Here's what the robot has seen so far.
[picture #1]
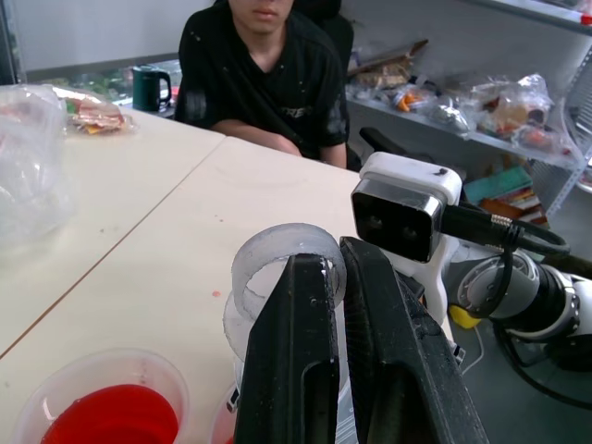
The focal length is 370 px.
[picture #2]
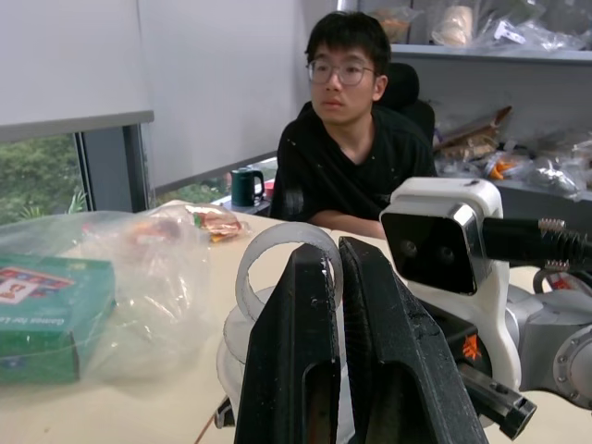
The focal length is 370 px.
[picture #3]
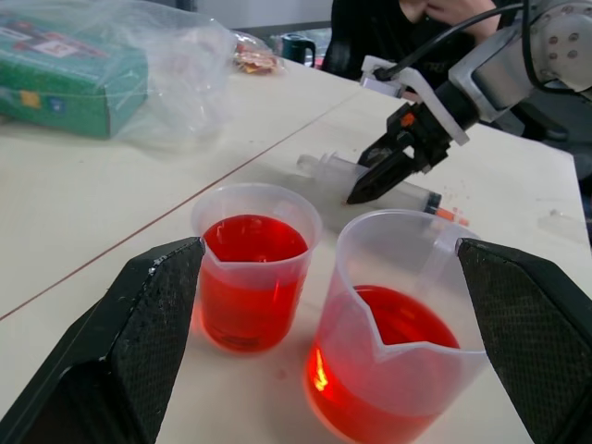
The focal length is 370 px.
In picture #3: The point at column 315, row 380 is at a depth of 21 centimetres.
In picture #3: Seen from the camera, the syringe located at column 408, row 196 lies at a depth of 36 centimetres.
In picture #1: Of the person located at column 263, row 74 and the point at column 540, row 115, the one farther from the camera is the point at column 540, row 115.
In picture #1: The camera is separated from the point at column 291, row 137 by 96 centimetres.
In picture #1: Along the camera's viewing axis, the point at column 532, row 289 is 26 centimetres out.
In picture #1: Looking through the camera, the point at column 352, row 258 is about 9 centimetres away.
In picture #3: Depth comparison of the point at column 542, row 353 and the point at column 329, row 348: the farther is the point at column 329, row 348.
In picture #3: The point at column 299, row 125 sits 52 centimetres from the camera.
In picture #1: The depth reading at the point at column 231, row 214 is 49 centimetres.
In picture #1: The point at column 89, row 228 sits 40 centimetres from the camera.
